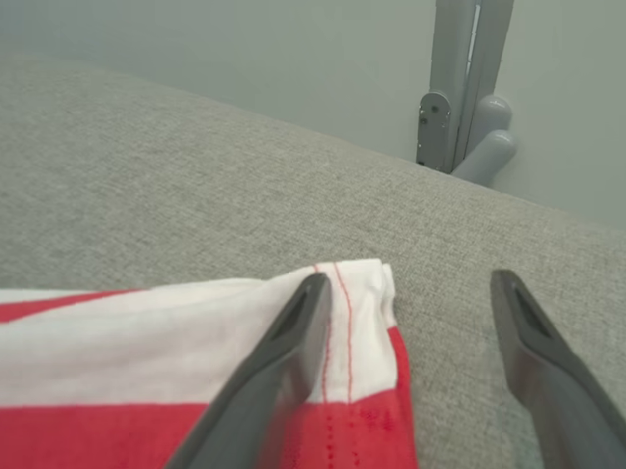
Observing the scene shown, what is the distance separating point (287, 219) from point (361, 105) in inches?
14.75

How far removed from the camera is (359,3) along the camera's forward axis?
1.373 ft

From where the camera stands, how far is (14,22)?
731 millimetres

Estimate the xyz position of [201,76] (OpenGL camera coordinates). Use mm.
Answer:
(-146, 214, -604)

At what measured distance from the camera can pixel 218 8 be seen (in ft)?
1.69

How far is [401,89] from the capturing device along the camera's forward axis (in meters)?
0.46

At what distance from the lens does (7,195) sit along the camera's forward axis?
17.3cm

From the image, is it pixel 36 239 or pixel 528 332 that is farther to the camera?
pixel 36 239

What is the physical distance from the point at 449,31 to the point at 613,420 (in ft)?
1.35

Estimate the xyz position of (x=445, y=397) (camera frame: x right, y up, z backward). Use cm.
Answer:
(3.4, -4.3, -10.2)

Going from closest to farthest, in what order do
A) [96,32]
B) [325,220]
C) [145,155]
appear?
[325,220] → [145,155] → [96,32]

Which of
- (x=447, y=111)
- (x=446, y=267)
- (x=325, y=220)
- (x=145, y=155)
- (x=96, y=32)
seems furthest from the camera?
(x=96, y=32)

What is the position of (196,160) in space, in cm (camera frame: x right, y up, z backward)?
(-4.7, 3.1, -18.9)

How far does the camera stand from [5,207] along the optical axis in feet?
0.55

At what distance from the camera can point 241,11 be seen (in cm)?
50.1

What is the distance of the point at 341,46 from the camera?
0.46 m

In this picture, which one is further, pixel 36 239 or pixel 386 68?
pixel 386 68

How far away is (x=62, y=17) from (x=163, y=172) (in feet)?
2.12

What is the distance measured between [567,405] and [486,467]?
0.04 metres

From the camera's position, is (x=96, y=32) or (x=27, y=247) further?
(x=96, y=32)

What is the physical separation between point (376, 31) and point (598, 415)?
0.44m

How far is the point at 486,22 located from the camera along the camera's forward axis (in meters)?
0.37

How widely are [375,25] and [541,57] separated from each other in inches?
6.66
